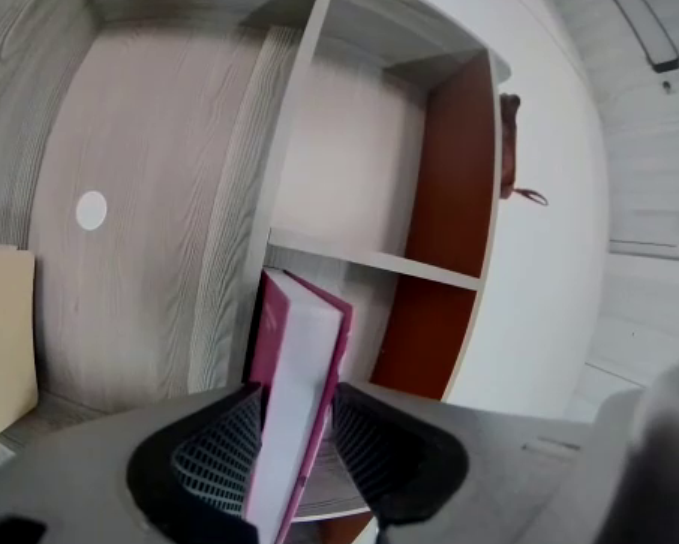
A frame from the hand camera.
Seen from the camera, the book at (296, 382) lies at a depth of 92 millimetres.
Pixel (448, 465) appears at a camera distance of 43 millimetres.
Taking pixel (296, 77) as the reference, pixel (320, 197) is farther away by 152 millimetres.
Pixel (367, 273) has a depth from the camera of 312 millimetres.
Going straight from the book at (296, 382) to pixel (320, 197) covers 235 millimetres.
